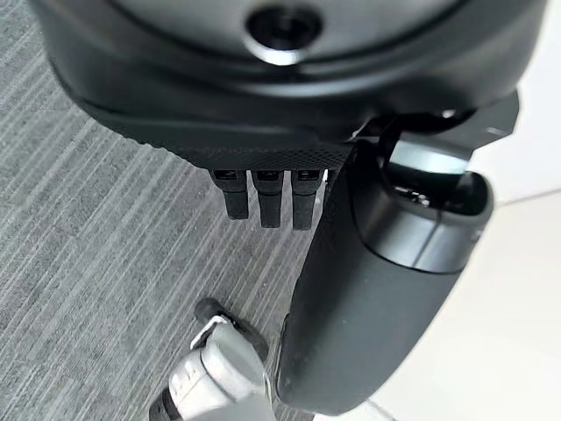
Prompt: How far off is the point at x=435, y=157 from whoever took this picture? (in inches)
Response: about 2.4in

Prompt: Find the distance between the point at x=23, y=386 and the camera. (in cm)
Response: about 44.1cm

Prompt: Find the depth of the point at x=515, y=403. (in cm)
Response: about 30.2cm

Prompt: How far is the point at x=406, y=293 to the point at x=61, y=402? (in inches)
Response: about 25.9in

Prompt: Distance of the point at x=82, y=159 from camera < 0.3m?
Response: no

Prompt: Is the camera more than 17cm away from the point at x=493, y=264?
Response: yes

